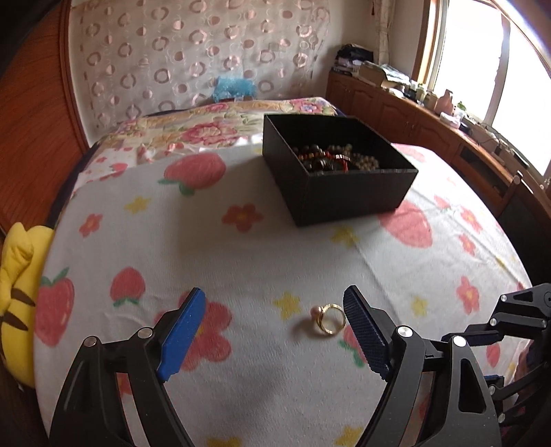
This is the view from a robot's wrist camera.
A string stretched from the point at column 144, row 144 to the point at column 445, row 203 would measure 106.0 cm.
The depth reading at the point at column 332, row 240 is 17.7 cm.
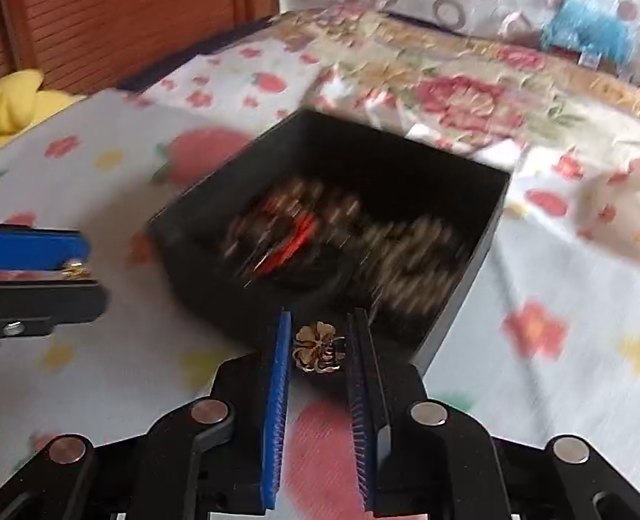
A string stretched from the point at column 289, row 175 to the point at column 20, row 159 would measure 25.8 cm.
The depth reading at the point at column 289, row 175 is 26.5 cm.
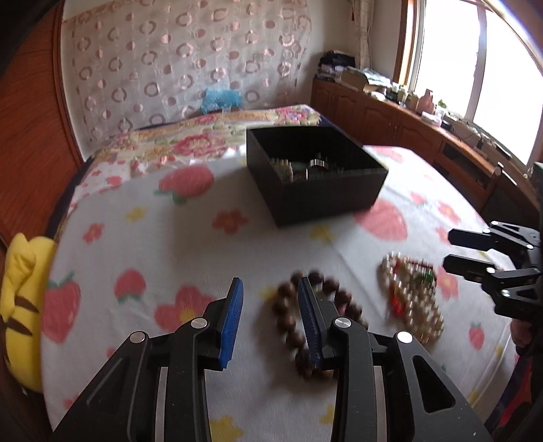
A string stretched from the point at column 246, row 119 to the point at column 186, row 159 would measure 56.6 cm.
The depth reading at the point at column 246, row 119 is 113.7 cm.
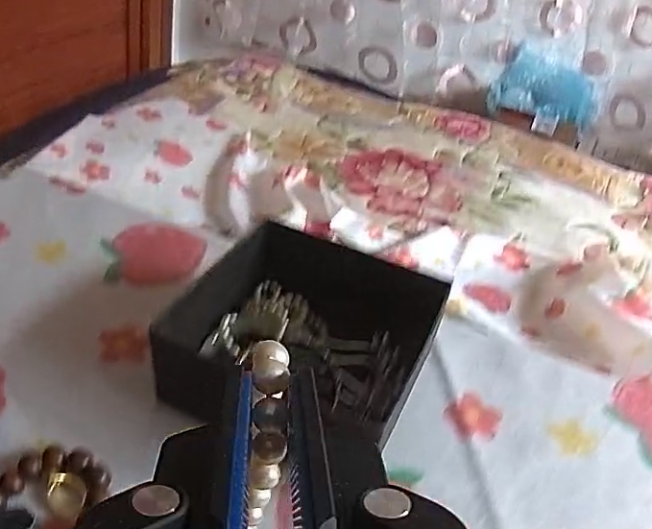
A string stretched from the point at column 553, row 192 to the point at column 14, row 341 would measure 112.7 cm.
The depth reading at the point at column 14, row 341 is 33.4 cm.
